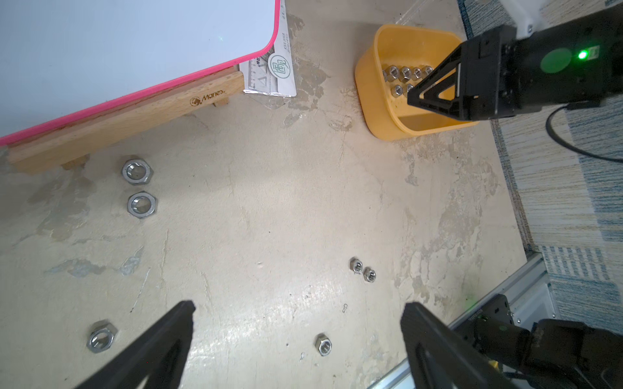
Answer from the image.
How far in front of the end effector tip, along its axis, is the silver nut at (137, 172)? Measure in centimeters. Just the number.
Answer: 14.8
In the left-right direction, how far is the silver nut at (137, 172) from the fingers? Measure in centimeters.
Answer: left 17.2
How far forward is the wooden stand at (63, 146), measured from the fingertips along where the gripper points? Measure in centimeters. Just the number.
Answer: 9.8
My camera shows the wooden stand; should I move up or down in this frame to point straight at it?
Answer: up
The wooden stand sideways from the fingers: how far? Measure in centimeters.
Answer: left 18.0
